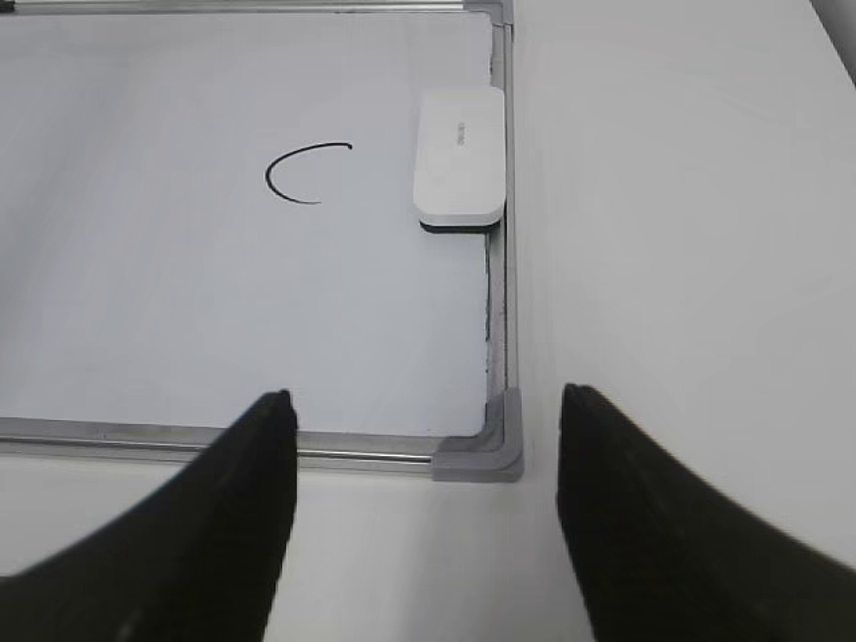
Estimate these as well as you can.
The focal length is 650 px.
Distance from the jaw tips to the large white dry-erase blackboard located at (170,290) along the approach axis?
About 11.3 inches.
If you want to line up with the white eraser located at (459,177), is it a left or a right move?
Right.
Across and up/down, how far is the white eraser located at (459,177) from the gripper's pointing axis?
1.2 inches right; 1.4 inches down.
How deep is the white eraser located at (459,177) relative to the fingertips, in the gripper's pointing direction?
About 13.0 inches.
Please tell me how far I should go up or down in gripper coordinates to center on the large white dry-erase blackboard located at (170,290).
3.8 inches down.
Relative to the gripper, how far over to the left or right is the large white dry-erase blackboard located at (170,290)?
6.1 inches left.
